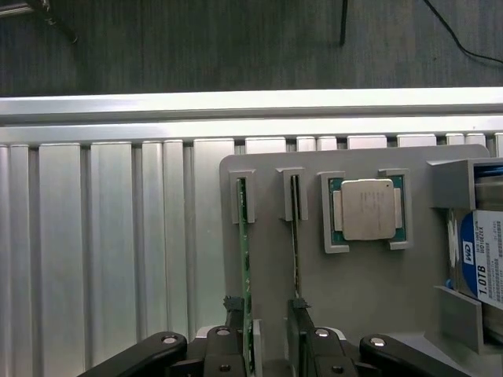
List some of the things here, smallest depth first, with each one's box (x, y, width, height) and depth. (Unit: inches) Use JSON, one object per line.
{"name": "hard drive", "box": [449, 168, 54, 175], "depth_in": 7.9}
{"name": "green RAM stick", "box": [291, 176, 10, 122], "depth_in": 8.0}
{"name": "gray plastic tray", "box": [220, 145, 269, 217], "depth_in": 9.1}

